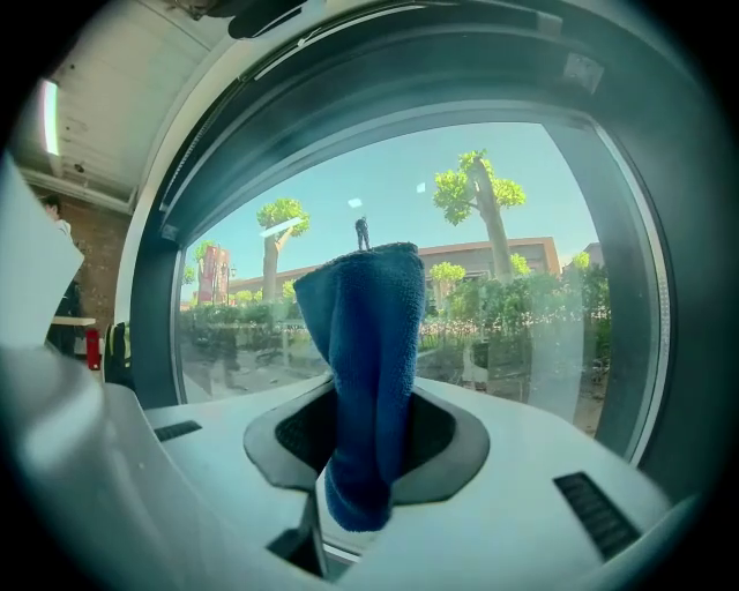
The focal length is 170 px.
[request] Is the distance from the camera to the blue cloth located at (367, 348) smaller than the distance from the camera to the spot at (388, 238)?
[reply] Yes
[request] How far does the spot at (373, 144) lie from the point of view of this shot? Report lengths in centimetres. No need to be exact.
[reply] Approximately 18 centimetres
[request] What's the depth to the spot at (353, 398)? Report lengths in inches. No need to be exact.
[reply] Approximately 3 inches
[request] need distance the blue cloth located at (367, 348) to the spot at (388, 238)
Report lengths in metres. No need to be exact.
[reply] Approximately 0.16 metres
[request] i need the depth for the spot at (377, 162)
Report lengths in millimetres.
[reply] Approximately 198 millimetres
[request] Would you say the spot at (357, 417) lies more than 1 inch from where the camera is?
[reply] Yes
